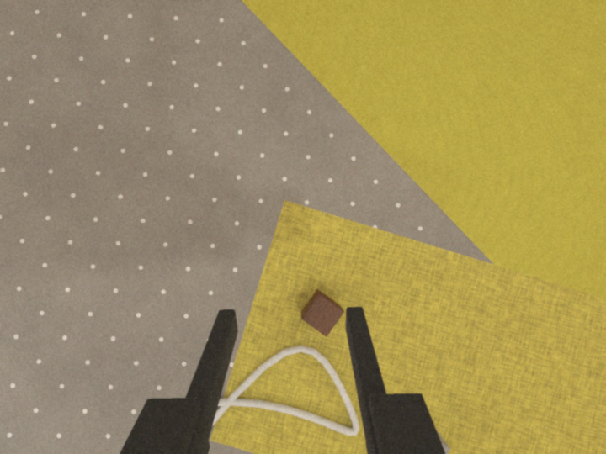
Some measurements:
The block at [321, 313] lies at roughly 25.9 cm from the camera.
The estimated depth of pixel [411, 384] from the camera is 28.4 cm.
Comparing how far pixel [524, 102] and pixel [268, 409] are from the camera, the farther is pixel [524, 102].
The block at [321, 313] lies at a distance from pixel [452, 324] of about 12.8 cm.
